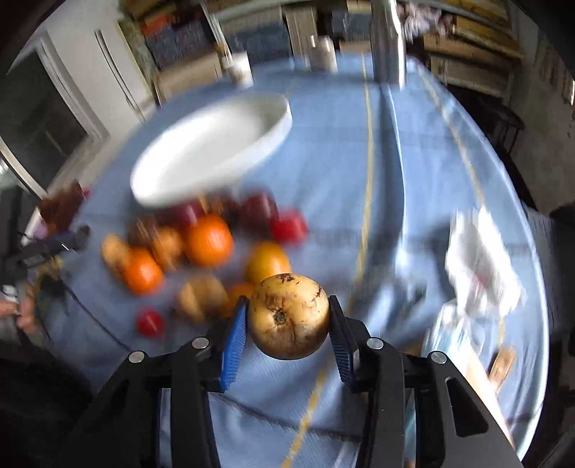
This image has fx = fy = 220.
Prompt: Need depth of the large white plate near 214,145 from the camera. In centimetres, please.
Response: 30.0 centimetres.

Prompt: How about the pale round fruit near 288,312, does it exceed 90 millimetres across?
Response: No.

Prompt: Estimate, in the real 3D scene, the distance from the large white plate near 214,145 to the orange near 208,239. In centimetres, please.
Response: 19.6 centimetres.

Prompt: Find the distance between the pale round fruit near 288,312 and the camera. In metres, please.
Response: 0.099 metres.

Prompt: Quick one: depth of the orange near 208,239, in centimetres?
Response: 18.0 centimetres.

